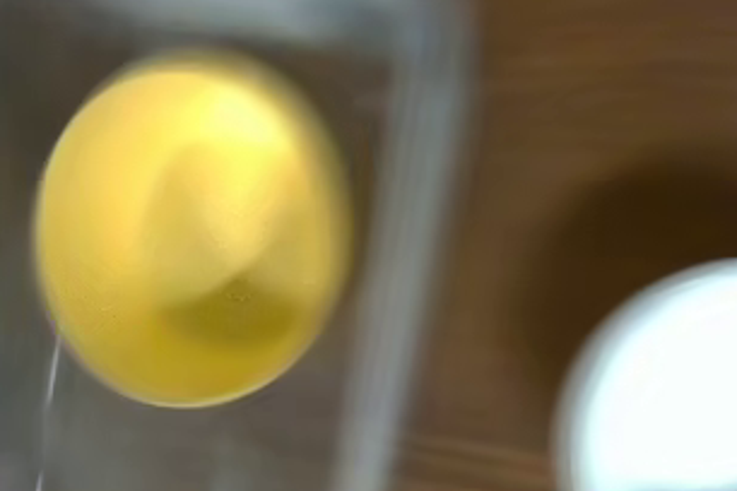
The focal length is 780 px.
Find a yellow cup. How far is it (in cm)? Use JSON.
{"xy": [191, 213], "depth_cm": 33.5}
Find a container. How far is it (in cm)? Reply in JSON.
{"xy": [25, 3], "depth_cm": 35.9}
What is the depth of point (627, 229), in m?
0.288
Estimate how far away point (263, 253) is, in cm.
32.8
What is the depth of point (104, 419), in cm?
36.3
